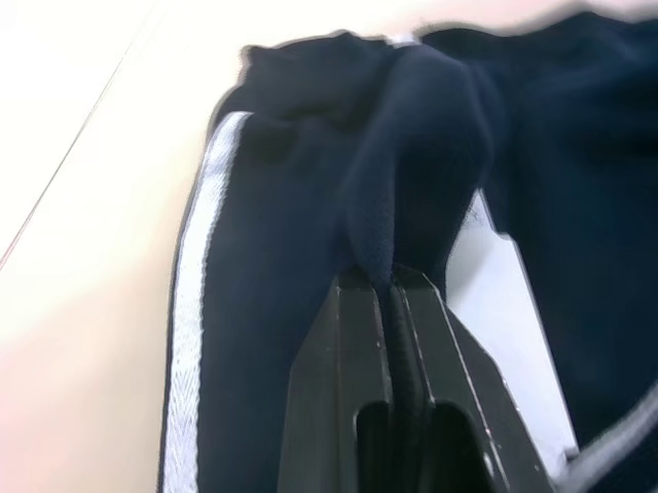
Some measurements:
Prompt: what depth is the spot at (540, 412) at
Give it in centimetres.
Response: 8.5

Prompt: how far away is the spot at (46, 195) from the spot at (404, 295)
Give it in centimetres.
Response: 25.0

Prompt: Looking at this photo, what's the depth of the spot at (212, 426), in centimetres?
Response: 9.5

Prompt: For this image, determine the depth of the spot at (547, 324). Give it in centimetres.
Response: 9.9

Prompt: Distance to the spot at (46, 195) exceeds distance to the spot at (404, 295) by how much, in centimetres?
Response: 16.8

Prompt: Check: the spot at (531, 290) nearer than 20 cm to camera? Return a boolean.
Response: True

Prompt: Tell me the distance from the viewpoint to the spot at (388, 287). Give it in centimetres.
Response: 7.6

